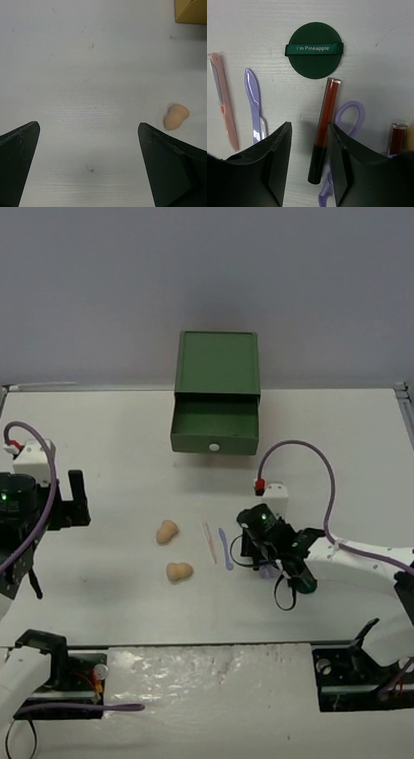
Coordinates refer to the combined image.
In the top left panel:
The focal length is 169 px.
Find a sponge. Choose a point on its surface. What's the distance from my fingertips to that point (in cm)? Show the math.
Where the fingertips would meet: at (88, 125), depth: about 14.9 cm
Sponge: at (176, 116), depth: about 33.5 cm
Ahead = object depth - fingertip depth = 33.5 - 14.9 = 18.6 cm
Right of the fingertips: about 16.8 cm
Down from the fingertips: about 0.3 cm
Straight-line distance = sqrt(ahead^2 + right^2 + down^2) = sqrt(18.6^2 + 16.8^2 + 0.3^2) = 25.1 cm
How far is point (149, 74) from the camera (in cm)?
37.8
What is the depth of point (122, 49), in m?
0.387
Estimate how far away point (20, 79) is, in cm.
36.8
